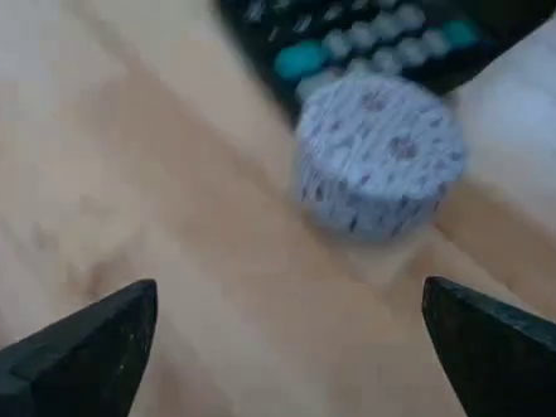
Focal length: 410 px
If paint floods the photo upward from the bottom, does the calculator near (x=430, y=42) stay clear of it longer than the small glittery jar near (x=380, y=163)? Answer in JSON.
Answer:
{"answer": "yes"}
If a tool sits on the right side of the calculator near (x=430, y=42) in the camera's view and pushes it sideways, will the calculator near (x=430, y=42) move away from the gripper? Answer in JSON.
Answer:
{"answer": "no"}
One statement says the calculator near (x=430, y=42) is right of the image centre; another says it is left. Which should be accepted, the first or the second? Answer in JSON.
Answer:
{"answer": "the first"}
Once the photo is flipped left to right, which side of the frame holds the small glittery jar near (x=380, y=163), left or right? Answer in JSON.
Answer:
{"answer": "left"}
